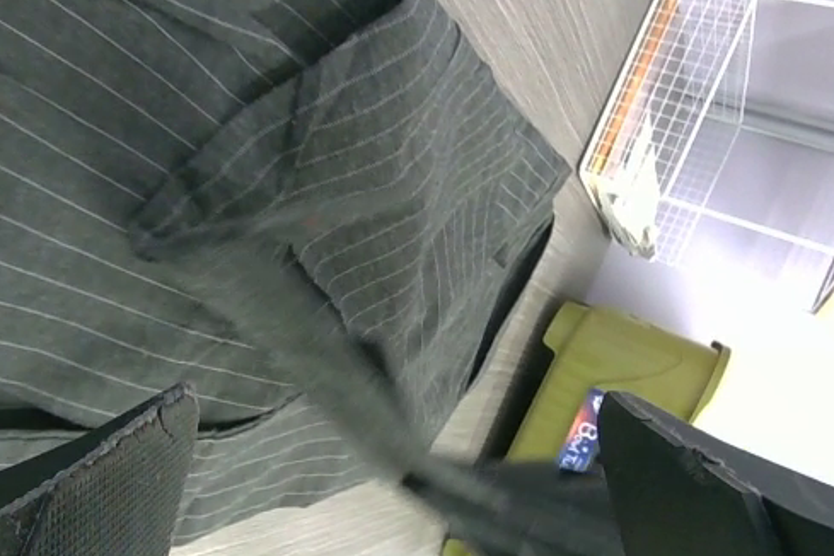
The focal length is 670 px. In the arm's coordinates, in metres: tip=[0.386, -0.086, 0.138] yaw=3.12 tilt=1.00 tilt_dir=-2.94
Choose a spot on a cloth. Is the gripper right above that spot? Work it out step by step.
Cloth: pixel (111, 77)
Spot straight below the gripper: (81, 236)
Gap right in the image ~ 0.022 m
Gap up in the image ~ 0.041 m
Image right, in the arm's axes = (cos(yaw), sin(yaw)) = (cos(3.12), sin(3.12)) = (-1.000, 0.022)
Image up, in the arm's axes = (-sin(yaw), cos(yaw)) = (-0.022, -1.000)
Move = gap right * image right + gap up * image up = 0.022 * (-1.000, 0.022) + 0.041 * (-0.022, -1.000) = (-0.023, -0.041) m
Goal = tip + move = (0.386, -0.086) + (-0.023, -0.041) = (0.363, -0.127) m
Distance to move = sqrt((-0.023)**2 + (-0.041)**2) = 0.047 m
Lined up (within 0.02 m)? 0.047 >= 0.02, so no
